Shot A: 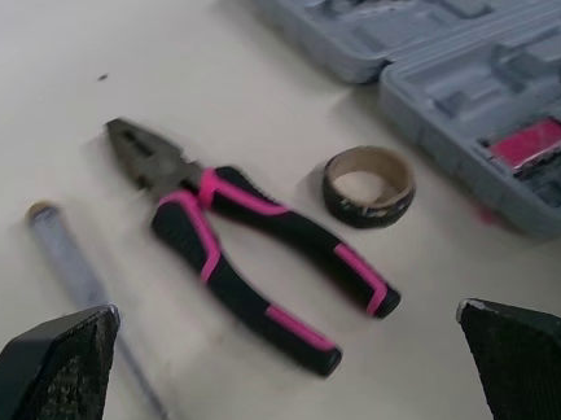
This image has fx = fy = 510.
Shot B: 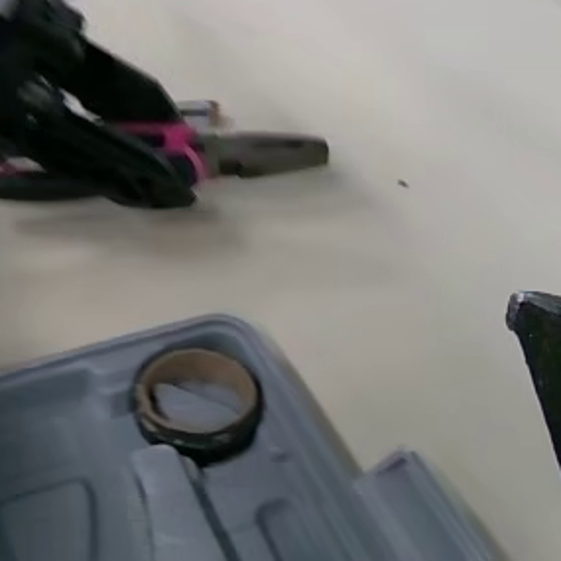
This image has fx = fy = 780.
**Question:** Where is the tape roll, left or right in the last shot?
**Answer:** left

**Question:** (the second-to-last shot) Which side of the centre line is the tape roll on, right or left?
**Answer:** right

